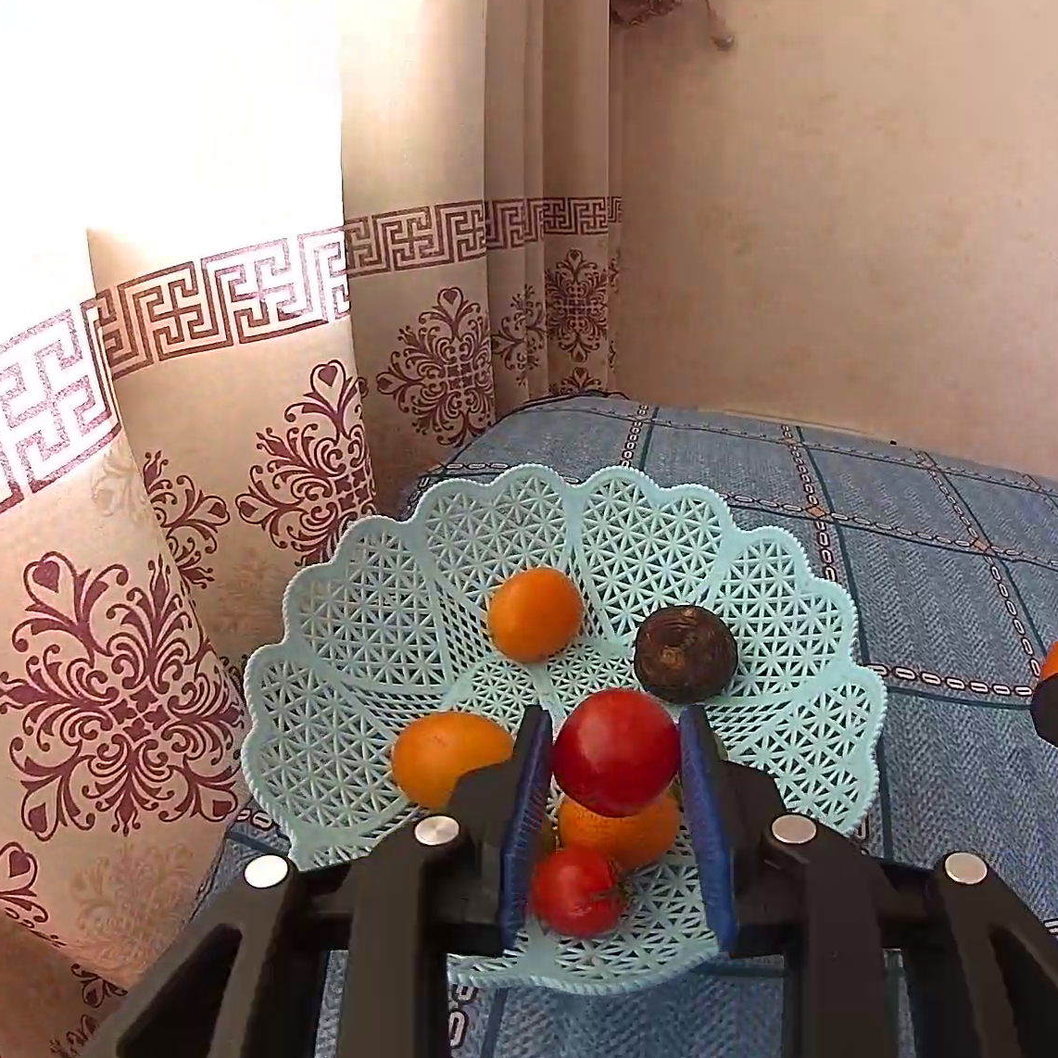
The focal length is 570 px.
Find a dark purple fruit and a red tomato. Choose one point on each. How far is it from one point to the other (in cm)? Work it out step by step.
Dark purple fruit: pixel (686, 648), depth ≈ 21.5 cm
Red tomato: pixel (614, 758), depth ≈ 11.3 cm
Difference in the image plane ≈ 3.0 cm
Depth difference = 21.5 − 11.3 = 10.2 cm
Total distance = √(difference in the image plane² + depth difference²) = √(3.0² + 10.2²) = 10.6 cm
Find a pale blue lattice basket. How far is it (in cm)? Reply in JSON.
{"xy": [383, 645], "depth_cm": 22.3}
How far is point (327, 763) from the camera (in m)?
0.171
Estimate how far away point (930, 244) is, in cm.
79.1
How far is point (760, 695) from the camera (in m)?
0.215
